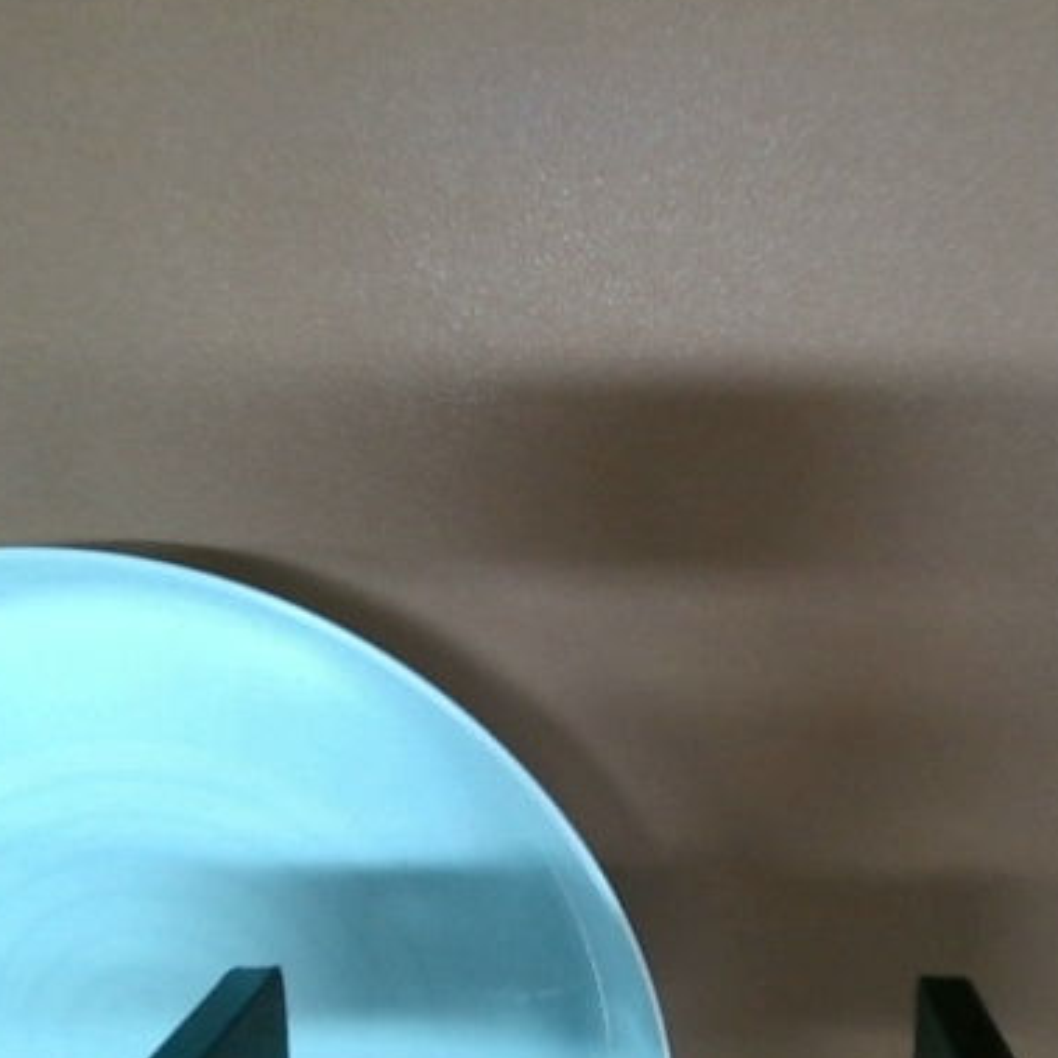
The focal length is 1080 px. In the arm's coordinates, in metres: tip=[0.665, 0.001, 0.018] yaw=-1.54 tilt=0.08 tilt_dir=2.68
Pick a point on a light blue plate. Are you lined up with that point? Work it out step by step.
Light blue plate: pixel (90, 780)
Spot straight below the gripper: (616, 975)
Gap right in the picture ≈ -0.087 m
Gap up in the picture ≈ 0.030 m
Picture right, in the arm's axes = (cos(yaw), sin(yaw)) = (cos(-1.54), sin(-1.54)) = (0.031, -1.000)
Picture up, in the arm's axes = (-sin(yaw), cos(yaw)) = (1.000, 0.031)
Move = gap right × picture right + gap up × picture up = -0.087 × (0.031, -1.000) + 0.030 × (1.000, 0.031) = (0.027, 0.088) m
Goal = tip + move = (0.665, 0.001) + (0.027, 0.088) = (0.692, 0.089) m
Distance to move = √(0.027² + 0.088²) = 0.092 m
Lined up (within 0.02 m)? 0.092 ≥ 0.02, so no
